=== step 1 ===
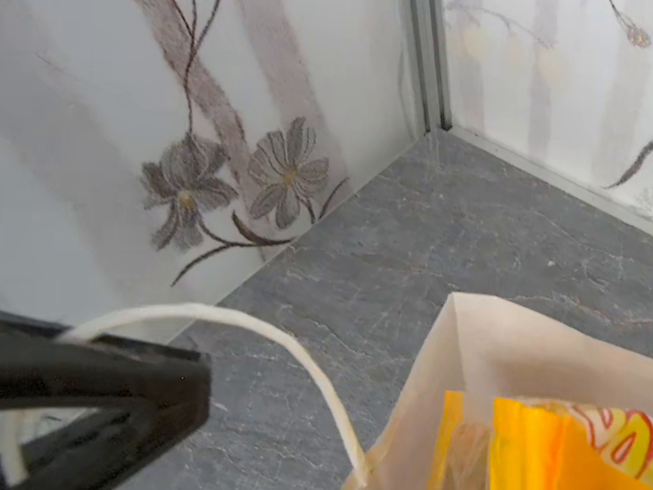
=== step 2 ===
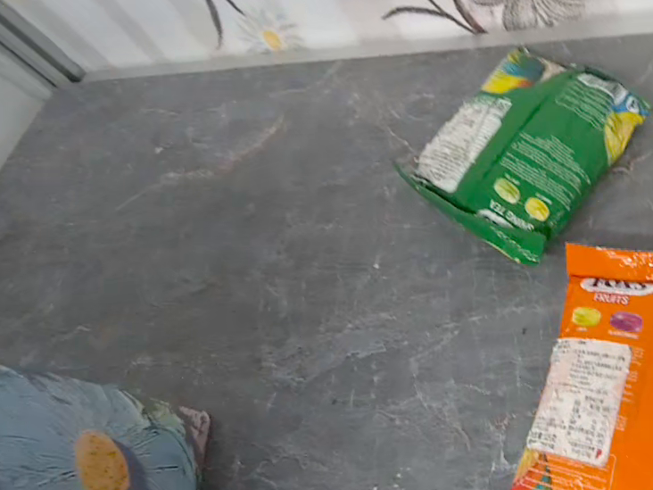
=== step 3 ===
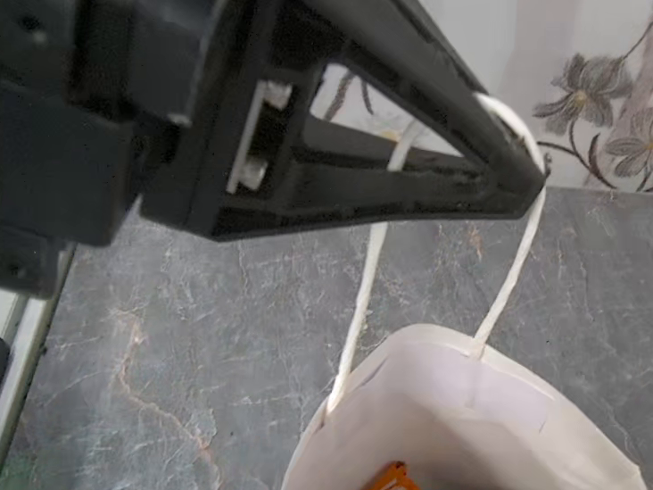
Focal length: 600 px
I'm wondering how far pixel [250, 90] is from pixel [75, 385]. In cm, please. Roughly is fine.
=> 43 centimeters
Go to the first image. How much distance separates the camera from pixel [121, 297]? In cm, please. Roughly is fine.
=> 62 centimeters
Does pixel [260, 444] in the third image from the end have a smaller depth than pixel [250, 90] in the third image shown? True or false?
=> False
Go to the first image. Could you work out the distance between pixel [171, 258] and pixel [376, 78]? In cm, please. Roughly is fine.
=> 27 centimeters
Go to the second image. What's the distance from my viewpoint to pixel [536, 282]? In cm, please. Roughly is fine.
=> 36 centimeters
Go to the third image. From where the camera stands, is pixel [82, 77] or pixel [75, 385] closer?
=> Pixel [82, 77]
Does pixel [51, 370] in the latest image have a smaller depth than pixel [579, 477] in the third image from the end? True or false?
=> False
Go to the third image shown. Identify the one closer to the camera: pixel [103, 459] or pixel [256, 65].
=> Pixel [256, 65]
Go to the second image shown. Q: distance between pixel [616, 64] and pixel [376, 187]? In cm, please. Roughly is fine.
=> 20 centimeters
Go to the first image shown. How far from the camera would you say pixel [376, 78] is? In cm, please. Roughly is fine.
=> 70 centimeters
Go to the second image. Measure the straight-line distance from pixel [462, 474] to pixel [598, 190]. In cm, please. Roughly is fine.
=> 19 centimeters
